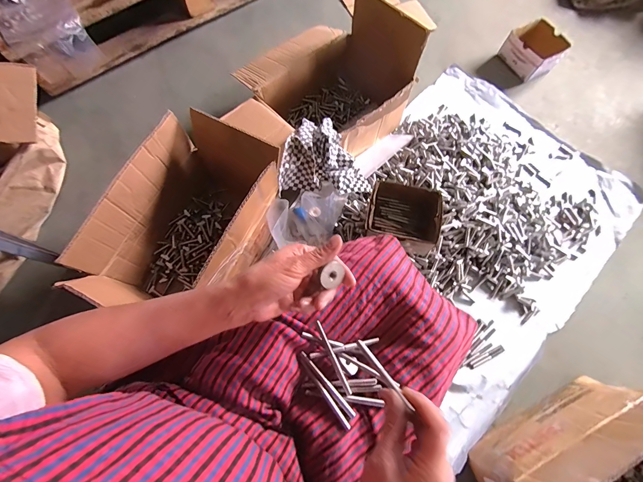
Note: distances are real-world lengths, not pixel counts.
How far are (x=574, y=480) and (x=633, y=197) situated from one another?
0.854m

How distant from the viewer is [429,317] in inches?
15.14

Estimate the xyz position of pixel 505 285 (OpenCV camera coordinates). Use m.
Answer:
(0.478, 0.116, 0.785)

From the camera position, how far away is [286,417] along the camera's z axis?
1.221 feet

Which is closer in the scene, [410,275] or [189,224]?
[410,275]

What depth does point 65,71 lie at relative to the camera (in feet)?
2.939

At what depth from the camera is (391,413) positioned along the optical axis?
26.6 cm

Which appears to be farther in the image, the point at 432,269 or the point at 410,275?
the point at 432,269

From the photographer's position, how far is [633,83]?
42.16 inches

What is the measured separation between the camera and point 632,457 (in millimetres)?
450

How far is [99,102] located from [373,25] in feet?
2.807

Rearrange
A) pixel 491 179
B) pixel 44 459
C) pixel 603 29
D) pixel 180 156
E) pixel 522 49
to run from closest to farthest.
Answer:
1. pixel 44 459
2. pixel 180 156
3. pixel 491 179
4. pixel 522 49
5. pixel 603 29

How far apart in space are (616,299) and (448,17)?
3.555 ft

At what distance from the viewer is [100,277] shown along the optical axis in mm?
588

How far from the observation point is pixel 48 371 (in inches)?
10.87

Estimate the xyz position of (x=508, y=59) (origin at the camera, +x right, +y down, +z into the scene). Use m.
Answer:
(0.645, -0.625, 1.042)

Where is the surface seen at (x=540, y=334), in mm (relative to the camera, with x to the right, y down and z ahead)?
(550, 237, 763)

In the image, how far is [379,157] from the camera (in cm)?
83.1

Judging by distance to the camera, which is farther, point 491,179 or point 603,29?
point 603,29

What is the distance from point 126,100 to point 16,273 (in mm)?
597

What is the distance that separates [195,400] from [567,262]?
95.6cm

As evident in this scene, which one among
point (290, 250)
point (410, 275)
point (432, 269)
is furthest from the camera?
point (432, 269)

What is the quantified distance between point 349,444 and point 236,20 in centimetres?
127.2
